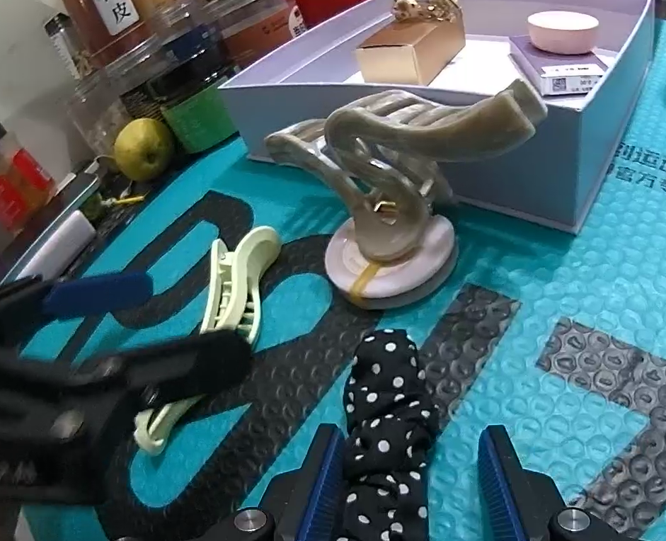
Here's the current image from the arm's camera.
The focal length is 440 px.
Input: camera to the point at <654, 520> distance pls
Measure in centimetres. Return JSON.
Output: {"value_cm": 8.2}
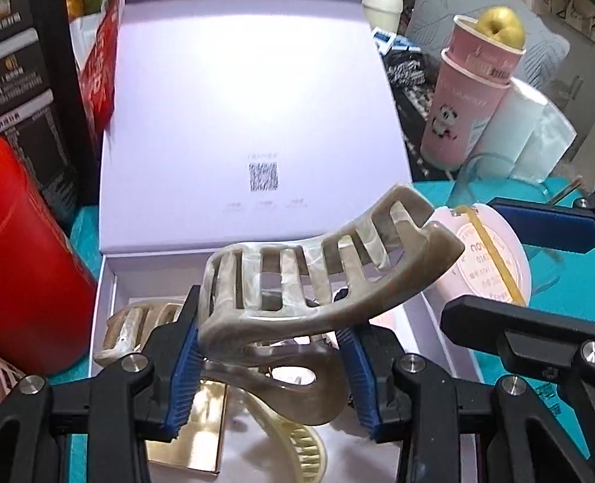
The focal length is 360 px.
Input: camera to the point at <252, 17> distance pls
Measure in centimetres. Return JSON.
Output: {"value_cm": 25.1}
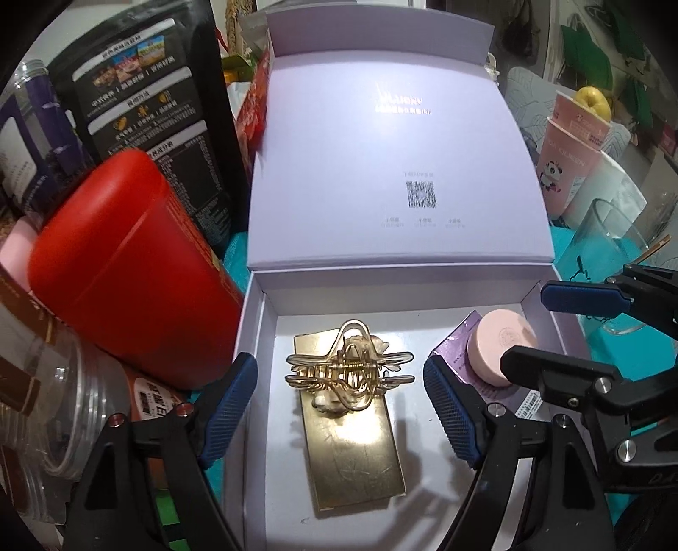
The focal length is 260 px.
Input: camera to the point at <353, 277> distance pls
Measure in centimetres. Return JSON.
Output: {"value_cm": 16.0}
